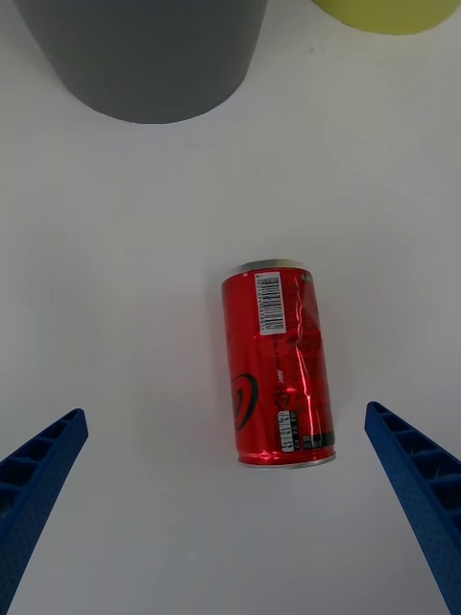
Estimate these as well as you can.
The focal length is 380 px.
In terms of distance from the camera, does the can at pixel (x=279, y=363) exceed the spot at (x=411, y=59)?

No

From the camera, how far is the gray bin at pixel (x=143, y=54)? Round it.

Approximately 21 cm

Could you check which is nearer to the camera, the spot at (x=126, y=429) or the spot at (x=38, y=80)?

The spot at (x=126, y=429)

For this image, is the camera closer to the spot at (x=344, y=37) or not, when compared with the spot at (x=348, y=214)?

No

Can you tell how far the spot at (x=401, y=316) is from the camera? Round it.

Approximately 25 cm

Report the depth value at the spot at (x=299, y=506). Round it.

Approximately 22 cm

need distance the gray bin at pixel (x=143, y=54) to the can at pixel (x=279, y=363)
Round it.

Approximately 19 cm

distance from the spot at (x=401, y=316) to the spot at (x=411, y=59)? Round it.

Approximately 22 cm

